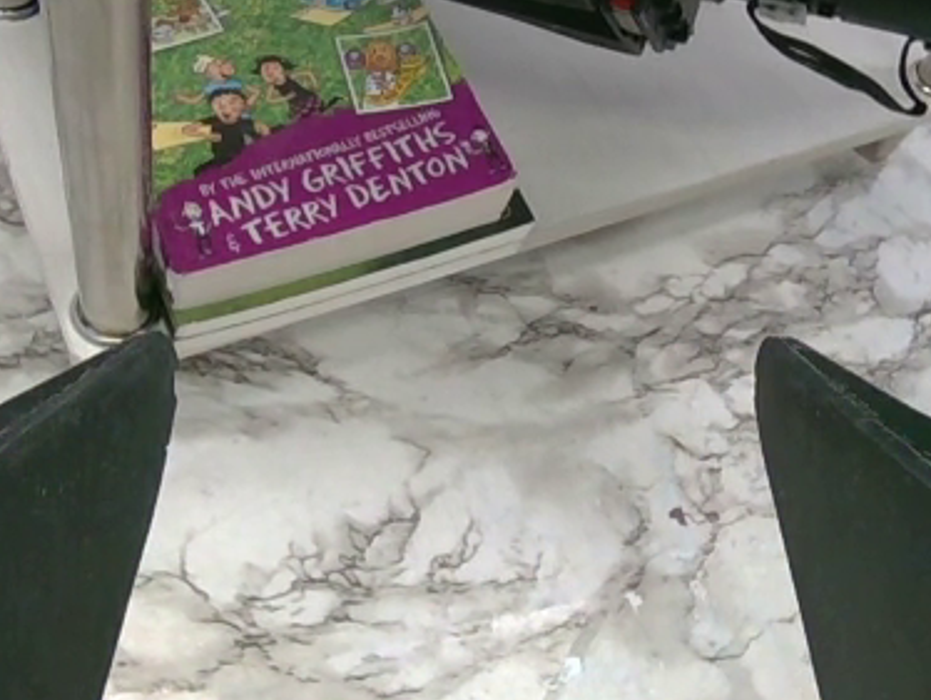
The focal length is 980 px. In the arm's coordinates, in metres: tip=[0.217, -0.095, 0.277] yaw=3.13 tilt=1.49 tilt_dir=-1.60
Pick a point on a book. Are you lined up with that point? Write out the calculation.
Book: pixel (332, 160)
Going straight down, the gripper lands at: (288, 689)
Error right in the picture ≈ -0.016 m (as if seen from straight overhead; perspective puts the point's pixel right of the landing spot)
Error up in the picture ≈ 0.157 m
Picture right, in the arm's axes = (cos(yaw), sin(yaw)) = (cos(3.13), sin(3.13)) = (-1.000, 0.012)
Picture up, in the arm's axes = (-sin(yaw), cos(yaw)) = (-0.012, -1.000)
Move = error right · picture right + error up · picture up = -0.016 · (-1.000, 0.012) + 0.157 · (-0.012, -1.000) = (0.014, -0.157) m
New position = tip + move = (0.217, -0.095) + (0.014, -0.157) = (0.231, -0.252) m
Length of the move = √(0.014² + (-0.157)²) = 0.158 m
Lined up (within 0.02 m)? 0.158 ≥ 0.02, so no
